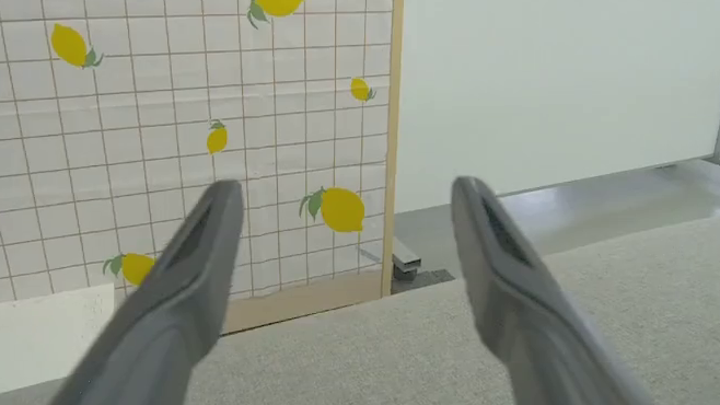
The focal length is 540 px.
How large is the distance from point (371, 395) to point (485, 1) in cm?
97.9

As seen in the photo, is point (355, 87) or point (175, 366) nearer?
point (175, 366)

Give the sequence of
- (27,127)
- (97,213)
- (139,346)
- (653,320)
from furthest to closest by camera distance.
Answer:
(97,213) → (27,127) → (653,320) → (139,346)

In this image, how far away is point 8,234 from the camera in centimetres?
71.3

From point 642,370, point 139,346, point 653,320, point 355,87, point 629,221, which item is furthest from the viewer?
point 629,221

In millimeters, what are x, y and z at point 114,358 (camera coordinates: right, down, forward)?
(-32, 21, 70)

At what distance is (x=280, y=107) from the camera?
2.649 feet

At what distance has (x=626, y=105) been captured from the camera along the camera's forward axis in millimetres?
1406

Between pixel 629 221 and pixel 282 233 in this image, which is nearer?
pixel 282 233

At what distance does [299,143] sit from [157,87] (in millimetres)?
235

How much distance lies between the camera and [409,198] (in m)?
1.214

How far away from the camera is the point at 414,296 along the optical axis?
432 millimetres

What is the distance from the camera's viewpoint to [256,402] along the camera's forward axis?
0.312 m

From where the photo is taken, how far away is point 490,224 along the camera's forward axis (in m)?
0.098

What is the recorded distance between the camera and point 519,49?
1.188 m

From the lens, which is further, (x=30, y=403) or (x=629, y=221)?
(x=629, y=221)

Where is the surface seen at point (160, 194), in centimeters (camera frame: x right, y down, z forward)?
(-29.9, -1.3, 78.1)

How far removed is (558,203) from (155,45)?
3.798ft

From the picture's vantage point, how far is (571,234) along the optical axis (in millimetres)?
1323

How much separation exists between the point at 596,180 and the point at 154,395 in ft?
5.642

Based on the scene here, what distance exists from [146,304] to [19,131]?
2.391 feet

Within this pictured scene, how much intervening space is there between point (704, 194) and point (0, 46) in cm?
170.3

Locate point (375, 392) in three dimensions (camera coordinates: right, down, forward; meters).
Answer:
(0.008, 0.110, 0.322)
